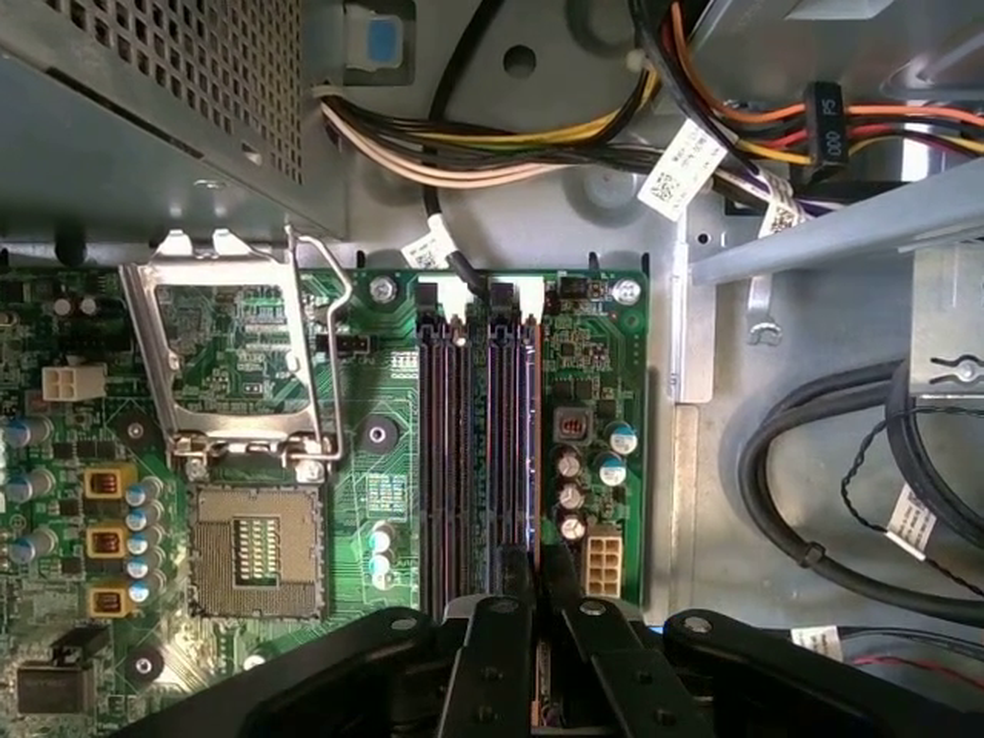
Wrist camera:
Give your best guess for how wide the open CPU socket near (254, 545) is. Report lengths in centimeters. Number only. 4.0
Range to the motherboard near (386, 463) (centimeters)? Number only. 18.5
What's the distance between the open CPU socket near (254, 545) and the motherboard near (386, 463) (centimeters)? Number only. 4.9
